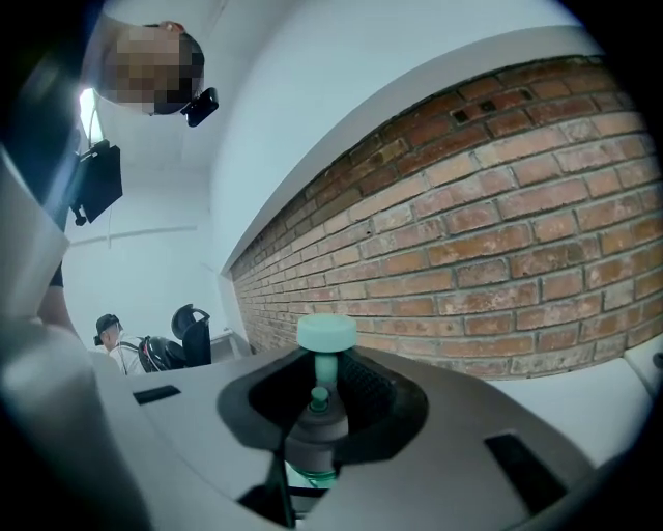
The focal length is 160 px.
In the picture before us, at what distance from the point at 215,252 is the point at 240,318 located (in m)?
0.91

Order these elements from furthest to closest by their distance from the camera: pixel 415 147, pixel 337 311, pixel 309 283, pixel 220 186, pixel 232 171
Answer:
pixel 220 186
pixel 232 171
pixel 309 283
pixel 337 311
pixel 415 147

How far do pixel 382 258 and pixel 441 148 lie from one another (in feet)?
1.03

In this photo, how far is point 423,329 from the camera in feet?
1.16

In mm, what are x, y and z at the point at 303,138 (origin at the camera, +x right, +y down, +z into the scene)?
(-66, -367, 361)

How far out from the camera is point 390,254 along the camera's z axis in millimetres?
404

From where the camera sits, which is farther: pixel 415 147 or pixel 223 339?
pixel 223 339

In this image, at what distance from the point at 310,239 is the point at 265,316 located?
829 millimetres

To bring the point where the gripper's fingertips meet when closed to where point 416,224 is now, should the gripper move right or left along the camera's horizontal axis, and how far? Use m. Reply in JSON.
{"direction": "right", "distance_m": 0.224}

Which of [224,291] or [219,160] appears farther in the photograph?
[224,291]

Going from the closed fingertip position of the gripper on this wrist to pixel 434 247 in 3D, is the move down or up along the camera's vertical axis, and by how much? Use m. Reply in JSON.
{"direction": "up", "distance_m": 0.103}

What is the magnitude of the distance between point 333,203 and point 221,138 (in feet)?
5.91

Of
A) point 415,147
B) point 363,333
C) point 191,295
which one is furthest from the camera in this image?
point 191,295

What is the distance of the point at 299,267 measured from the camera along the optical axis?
70.5cm

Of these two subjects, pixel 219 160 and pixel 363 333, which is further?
pixel 219 160

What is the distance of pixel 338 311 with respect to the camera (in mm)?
571

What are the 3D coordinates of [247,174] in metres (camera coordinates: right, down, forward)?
(-0.407, -0.484, 0.679)

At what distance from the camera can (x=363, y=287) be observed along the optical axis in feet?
1.56

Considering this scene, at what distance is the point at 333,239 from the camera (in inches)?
21.16

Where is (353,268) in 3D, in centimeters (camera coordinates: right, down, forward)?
(8.7, -0.3, 49.1)

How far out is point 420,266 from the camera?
0.35 meters

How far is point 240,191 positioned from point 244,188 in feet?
0.27

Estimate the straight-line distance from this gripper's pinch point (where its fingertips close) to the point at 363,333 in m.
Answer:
0.44

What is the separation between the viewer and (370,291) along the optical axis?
460 mm

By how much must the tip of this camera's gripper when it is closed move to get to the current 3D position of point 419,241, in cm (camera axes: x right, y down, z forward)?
(22.9, -12.0, 23.4)

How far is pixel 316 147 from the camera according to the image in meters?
0.35

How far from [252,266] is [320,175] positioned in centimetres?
93.4
